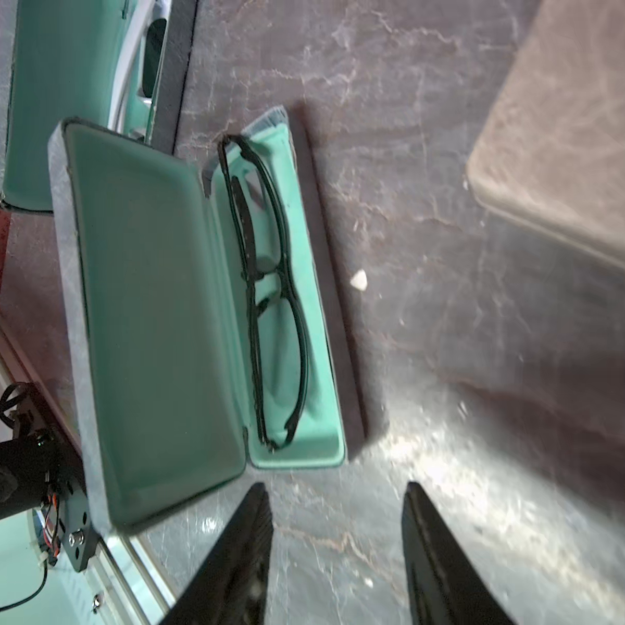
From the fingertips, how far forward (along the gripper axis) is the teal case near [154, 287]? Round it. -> about 9 centimeters
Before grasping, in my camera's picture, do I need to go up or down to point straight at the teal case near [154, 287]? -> up
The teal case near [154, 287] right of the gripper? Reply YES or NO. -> NO
